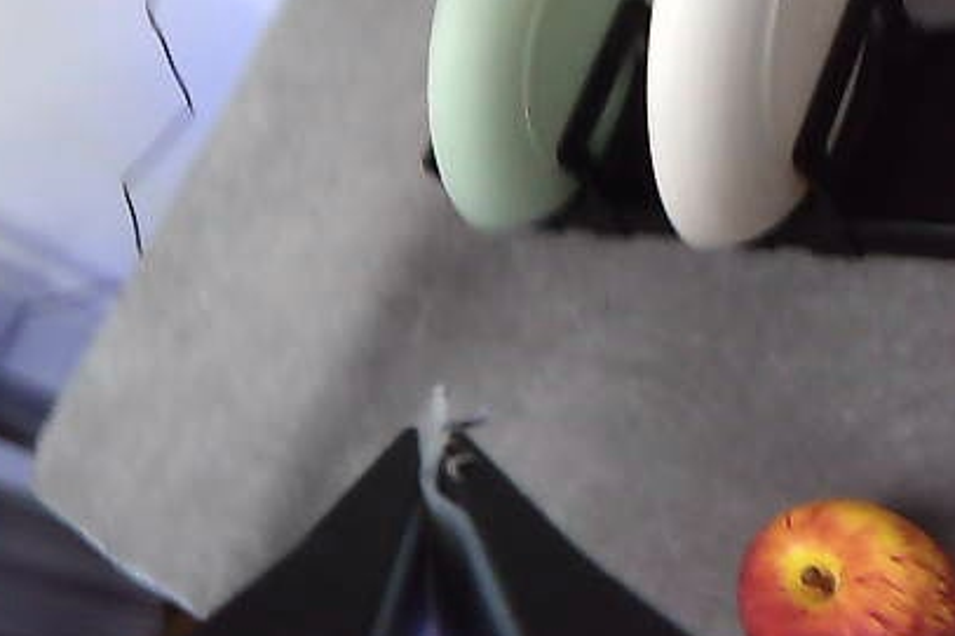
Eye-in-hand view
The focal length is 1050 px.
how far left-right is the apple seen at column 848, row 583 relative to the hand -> It comes to 0.138 metres to the right.
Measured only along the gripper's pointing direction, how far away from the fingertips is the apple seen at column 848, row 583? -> 0.174 metres forward.
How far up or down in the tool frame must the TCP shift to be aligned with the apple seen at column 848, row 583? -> Move 0.159 metres down.
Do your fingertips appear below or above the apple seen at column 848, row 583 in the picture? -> In the picture, the fingertips are above the apple seen at column 848, row 583.
